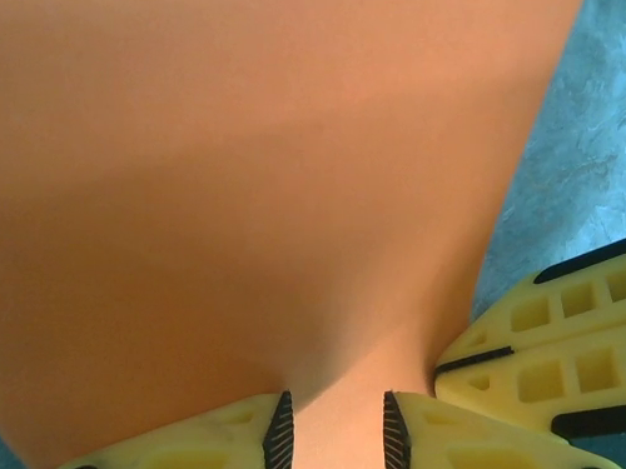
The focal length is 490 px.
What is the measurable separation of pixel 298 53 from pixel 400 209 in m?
0.040

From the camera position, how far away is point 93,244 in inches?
2.50

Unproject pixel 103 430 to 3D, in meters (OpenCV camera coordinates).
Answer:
(-0.030, 0.028, 0.071)

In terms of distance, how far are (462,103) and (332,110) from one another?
0.143 feet

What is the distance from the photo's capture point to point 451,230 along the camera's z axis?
4.69 inches

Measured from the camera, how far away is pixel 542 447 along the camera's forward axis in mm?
66

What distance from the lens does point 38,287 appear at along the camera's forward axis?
0.061 metres

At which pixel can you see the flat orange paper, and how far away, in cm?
(237, 121), 7.4 cm

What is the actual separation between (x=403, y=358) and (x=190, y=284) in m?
0.061

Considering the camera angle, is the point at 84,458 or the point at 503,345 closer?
the point at 84,458

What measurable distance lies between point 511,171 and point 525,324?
4.3 cm

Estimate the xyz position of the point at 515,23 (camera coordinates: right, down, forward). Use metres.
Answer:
(0.052, -0.054, 0.123)

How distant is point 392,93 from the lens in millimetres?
96

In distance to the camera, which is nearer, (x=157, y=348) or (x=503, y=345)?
(x=157, y=348)

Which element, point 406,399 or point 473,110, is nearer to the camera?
point 406,399

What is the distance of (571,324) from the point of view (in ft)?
0.358

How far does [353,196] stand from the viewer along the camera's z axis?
0.306 ft

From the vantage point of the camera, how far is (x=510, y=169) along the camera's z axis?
5.33 inches
